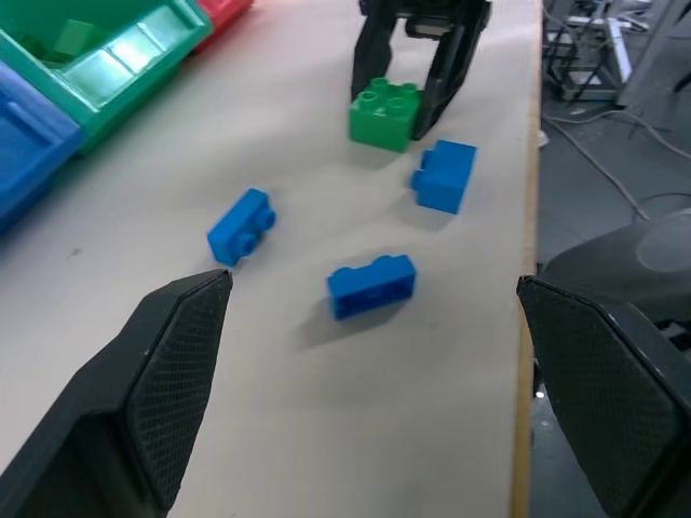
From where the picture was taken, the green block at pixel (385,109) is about 0.215 m away.
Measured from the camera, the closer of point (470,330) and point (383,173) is point (470,330).
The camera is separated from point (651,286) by 0.315 m.
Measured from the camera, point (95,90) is 0.205 m away.
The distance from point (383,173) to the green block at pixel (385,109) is 0.033 m.
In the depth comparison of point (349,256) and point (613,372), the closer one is point (613,372).
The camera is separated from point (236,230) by 0.173 m.
